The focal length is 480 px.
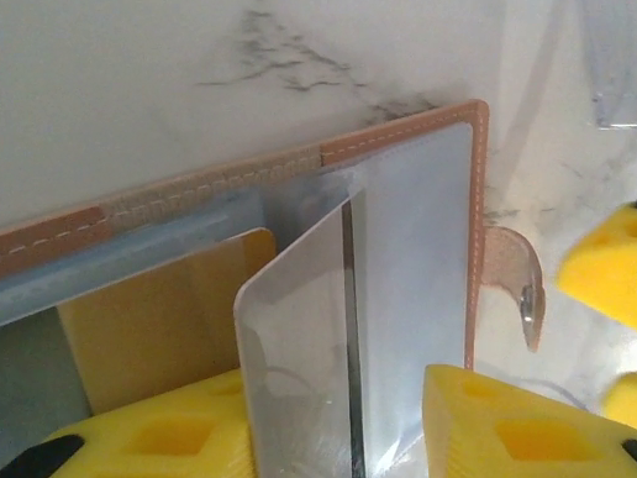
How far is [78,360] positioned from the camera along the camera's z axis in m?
0.076

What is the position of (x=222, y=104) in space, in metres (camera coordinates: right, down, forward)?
(-0.017, -0.024, 0.088)

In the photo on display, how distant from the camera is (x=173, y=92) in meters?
0.082

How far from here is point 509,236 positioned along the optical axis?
0.166 meters

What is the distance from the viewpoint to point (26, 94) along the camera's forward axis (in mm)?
69

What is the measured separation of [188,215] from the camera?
3.43 inches

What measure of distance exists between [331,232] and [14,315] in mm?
53

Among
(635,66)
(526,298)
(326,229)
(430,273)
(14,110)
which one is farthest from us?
(635,66)

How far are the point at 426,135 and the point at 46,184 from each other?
3.25 inches

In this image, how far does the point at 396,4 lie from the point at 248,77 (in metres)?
0.043

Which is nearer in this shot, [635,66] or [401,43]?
[401,43]

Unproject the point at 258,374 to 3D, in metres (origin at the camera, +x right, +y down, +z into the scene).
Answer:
(-0.010, 0.023, 0.082)

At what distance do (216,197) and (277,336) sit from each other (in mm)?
28

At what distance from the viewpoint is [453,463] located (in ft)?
0.233

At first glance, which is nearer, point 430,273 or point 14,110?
point 14,110

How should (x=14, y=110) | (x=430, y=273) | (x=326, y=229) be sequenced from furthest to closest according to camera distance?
(x=430, y=273) > (x=326, y=229) > (x=14, y=110)

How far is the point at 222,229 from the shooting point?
0.290 feet

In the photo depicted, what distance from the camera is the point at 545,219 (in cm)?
19.0

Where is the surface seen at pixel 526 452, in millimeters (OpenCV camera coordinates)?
(31, 32, 70)

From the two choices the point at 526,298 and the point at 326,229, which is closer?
the point at 326,229

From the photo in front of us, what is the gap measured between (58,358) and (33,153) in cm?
3.1

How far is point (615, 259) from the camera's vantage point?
152mm

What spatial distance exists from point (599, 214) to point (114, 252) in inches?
9.02
